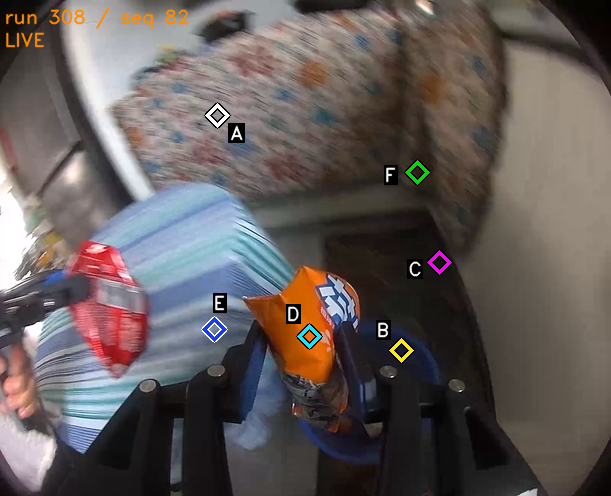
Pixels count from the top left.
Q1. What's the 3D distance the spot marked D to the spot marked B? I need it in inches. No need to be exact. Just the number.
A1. 15

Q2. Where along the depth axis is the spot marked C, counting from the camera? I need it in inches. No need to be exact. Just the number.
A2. 28

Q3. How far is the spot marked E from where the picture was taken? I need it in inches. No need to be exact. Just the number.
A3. 9

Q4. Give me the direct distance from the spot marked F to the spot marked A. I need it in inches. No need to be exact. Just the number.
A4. 23

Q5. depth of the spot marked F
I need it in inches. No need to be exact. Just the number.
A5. 23

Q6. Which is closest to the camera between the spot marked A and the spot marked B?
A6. spot marked B

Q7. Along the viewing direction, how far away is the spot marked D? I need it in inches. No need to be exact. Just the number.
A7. 4

